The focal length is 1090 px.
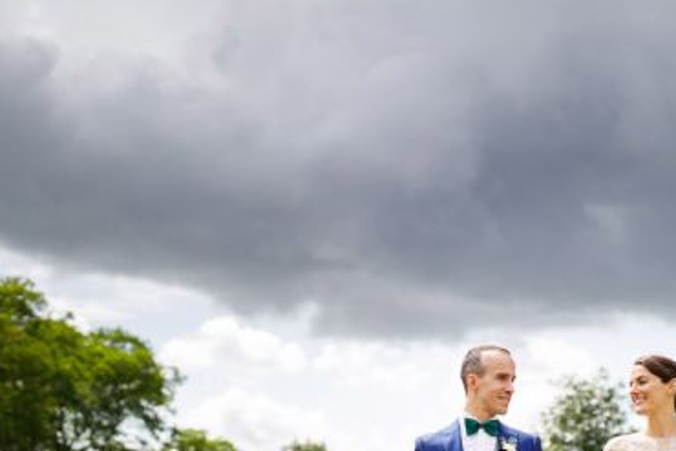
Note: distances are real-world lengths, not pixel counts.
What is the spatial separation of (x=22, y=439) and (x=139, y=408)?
6947 mm

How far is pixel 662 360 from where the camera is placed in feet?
19.2

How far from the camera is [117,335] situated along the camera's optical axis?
4160 centimetres

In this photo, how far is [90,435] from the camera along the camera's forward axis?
37147 millimetres

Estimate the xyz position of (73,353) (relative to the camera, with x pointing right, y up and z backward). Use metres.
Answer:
(-8.34, -4.06, -35.28)

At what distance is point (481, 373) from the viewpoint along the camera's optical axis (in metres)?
5.09

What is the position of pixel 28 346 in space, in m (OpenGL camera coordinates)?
(-8.83, -3.46, -31.93)

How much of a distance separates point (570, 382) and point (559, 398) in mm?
968

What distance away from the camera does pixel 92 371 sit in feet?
119

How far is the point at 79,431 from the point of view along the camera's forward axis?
1456 inches

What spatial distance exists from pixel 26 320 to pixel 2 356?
4479mm

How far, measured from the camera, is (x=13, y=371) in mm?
31771

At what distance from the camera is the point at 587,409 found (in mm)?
51907

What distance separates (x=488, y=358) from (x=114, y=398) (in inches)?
1349

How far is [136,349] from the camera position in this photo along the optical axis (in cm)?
4044

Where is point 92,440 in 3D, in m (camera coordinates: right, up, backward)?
(-8.18, -7.22, -37.14)
